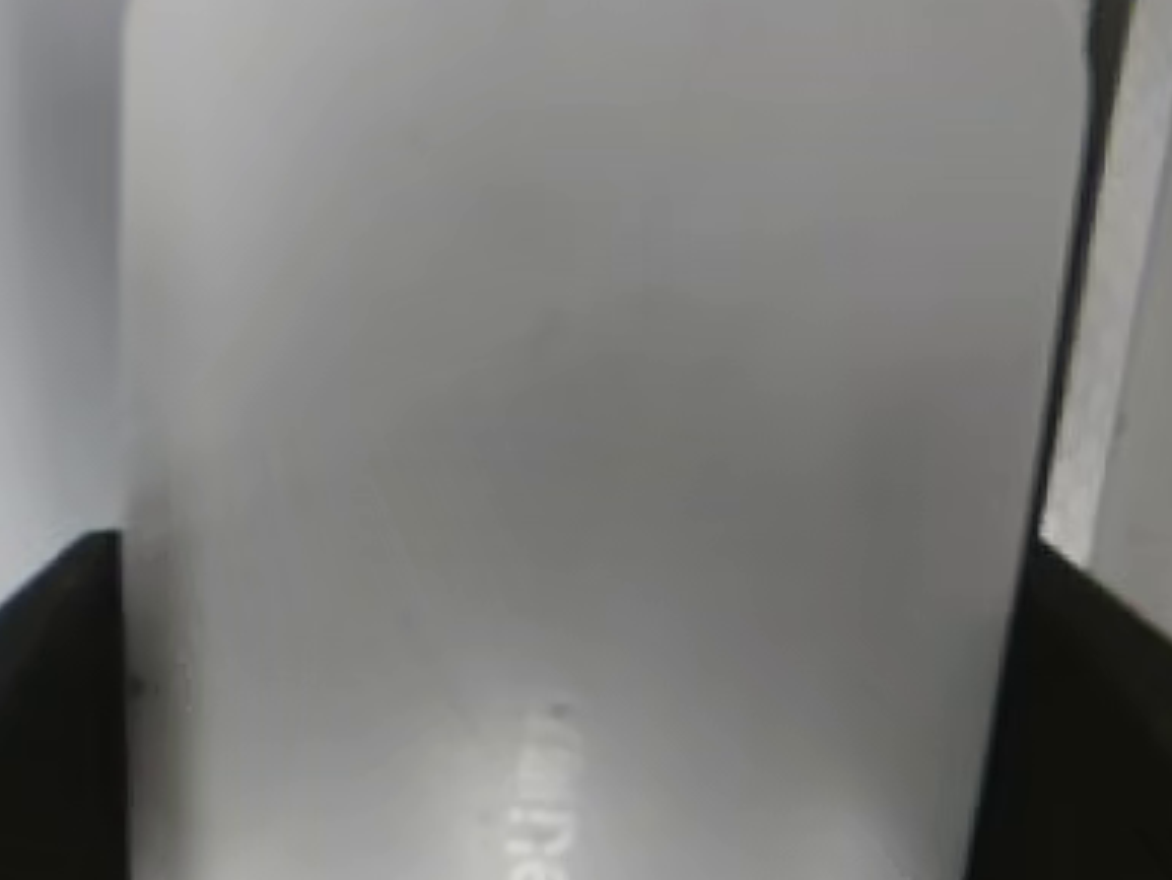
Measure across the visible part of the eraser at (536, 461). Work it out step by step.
True size ≈ 6.0 cm
Opposite edges: (132, 461), (1036, 461)
Apparent size = 1036 − 132 = 904 px
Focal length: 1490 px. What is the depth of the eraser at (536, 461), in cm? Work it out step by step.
Distance = focal length × true size / apparent size = 1490 × 6.0 / 904 = 9.9 cm
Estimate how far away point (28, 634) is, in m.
0.096
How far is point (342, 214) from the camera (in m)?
0.095
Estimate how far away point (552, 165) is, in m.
0.094
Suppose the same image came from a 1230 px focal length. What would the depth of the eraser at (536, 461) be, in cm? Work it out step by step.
Distance = focal length × true size / apparent size = 1230 × 6.0 / 904 = 8.2 cm
